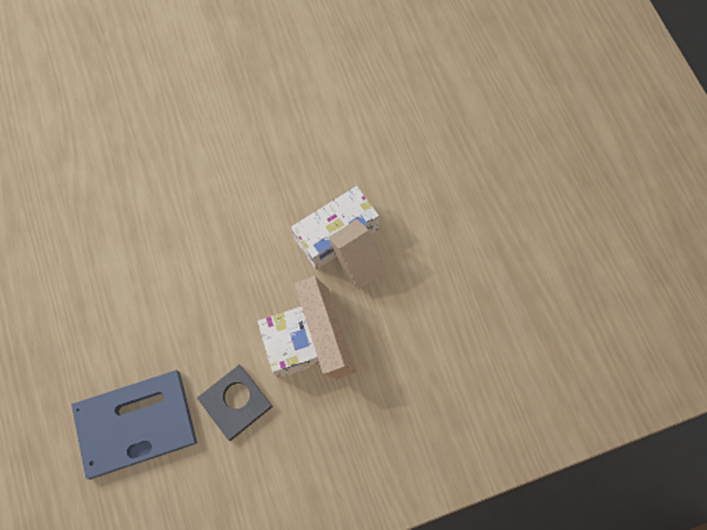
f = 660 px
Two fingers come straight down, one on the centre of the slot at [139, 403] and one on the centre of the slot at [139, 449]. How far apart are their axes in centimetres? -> About 5.9 cm
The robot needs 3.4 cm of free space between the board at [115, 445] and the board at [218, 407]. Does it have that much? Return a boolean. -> False
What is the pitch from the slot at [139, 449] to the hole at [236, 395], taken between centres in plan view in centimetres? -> About 14.0 cm
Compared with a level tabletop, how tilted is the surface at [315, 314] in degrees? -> About 11°
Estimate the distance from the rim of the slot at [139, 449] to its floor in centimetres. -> About 1.3 cm
